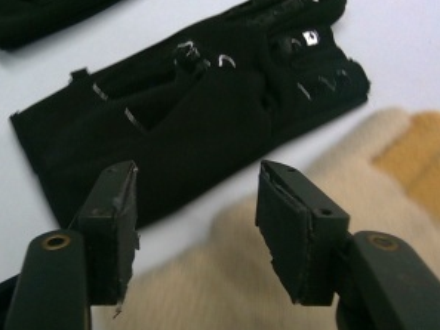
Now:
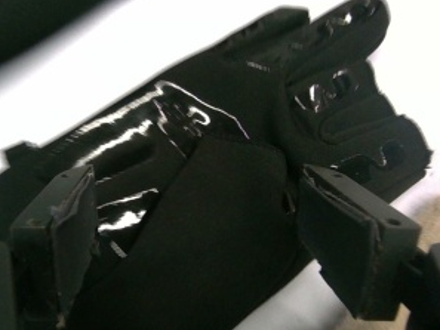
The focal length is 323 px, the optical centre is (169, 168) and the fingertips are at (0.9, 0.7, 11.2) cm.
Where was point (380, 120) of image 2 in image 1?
[334, 60]
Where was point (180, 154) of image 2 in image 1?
[192, 78]
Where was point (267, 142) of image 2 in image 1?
[254, 68]
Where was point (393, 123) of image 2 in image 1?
[344, 63]
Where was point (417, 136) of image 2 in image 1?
[361, 72]
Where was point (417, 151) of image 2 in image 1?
[360, 81]
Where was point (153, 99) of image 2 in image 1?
[174, 47]
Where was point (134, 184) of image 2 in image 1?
[160, 98]
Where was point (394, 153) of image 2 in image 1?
[343, 80]
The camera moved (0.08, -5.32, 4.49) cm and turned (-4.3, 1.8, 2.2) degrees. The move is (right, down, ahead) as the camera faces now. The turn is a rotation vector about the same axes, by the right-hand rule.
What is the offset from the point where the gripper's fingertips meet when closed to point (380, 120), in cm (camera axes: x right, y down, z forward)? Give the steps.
Same point in image 1: (334, 60)
Lens distortion: small
Without the rotation = (334, 60) rotated by (4.3, -1.8, -2.2) degrees = (321, 28)
Parallax in y = 28 - 120 = -92 px
Pixels from centre = 28 - 168 = -140 px
Depth = (focal length · move down - pixels from centre · move ahead) / parallax = (323 · (-5.32) - (-140) · 4.49) / (-92) = (-1718.36 - (-628.6)) / (-92) = -1089.76 / (-92) = 11.8 cm
Right of the camera = (x - centre x) · depth / focal length = (380 - 169) · 11.8 / 323 = 7.7 cm
Down from the camera = (y - centre y) · depth / focal length = (120 - 168) · 11.8 / 323 = -1.8 cm
Offset = (right, down, depth) - fingertips = (7.7, -1.8, 11.8) - (0.9, 0.7, 11.2) = (6.8, -2.5, 0.6) cm
Would the fingertips close on that exact spot? no
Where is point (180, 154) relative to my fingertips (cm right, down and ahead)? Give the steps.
Same point in image 1: (192, 78)
Lens distortion: small
Without the rotation = (192, 78) rotated by (4.3, -1.8, -2.2) degrees = (178, 51)
Parallax in y = 51 - 154 = -103 px
Pixels from centre = 51 - 168 = -117 px
Depth = (focal length · move down - pixels from centre · move ahead) / parallax = (323 · (-5.32) - (-117) · 4.49) / (-103) = (-1718.36 - (-525.33)) / (-103) = -1193.03 / (-103) = 11.6 cm
Right of the camera = (x - centre x) · depth / focal length = (180 - 169) · 11.6 / 323 = 0.4 cm
Down from the camera = (y - centre y) · depth / focal length = (154 - 168) · 11.6 / 323 = -0.5 cm
Offset = (right, down, depth) - fingertips = (0.4, -0.5, 11.6) - (0.9, 0.7, 11.2) = (-0.5, -1.2, 0.4) cm
Would the fingertips close on that exact spot? maybe
